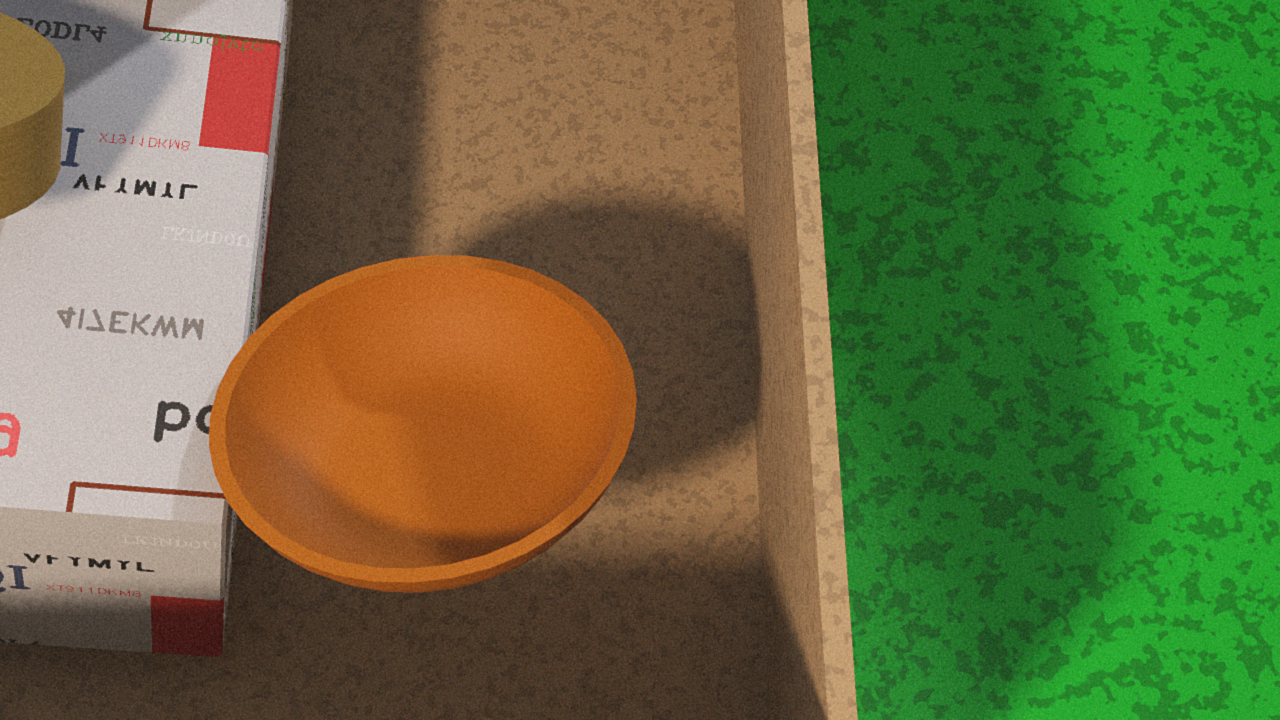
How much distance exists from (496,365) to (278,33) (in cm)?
9.2

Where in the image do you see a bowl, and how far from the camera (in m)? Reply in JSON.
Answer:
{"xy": [423, 422], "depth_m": 0.429}

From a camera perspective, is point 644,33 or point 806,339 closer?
point 806,339

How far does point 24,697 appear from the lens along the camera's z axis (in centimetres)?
46.0

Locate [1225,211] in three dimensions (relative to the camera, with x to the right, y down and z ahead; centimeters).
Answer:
(14.0, -3.6, 52.8)

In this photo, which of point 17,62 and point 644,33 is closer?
point 17,62

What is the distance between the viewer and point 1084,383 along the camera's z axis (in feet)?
1.653

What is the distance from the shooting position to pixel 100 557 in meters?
0.414

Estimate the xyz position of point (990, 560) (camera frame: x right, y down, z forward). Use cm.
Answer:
(7.7, 4.4, 48.1)

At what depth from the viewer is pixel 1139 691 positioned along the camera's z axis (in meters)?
0.466

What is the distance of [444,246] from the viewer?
1.700 ft

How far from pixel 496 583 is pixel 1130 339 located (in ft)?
0.518

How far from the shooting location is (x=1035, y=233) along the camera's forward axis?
525 mm

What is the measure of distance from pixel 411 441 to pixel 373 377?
0.017m

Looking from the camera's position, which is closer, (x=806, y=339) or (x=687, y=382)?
(x=806, y=339)

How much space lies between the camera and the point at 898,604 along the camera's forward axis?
47.6 cm

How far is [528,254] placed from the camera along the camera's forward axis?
0.517 m

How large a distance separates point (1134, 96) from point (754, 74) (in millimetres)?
115
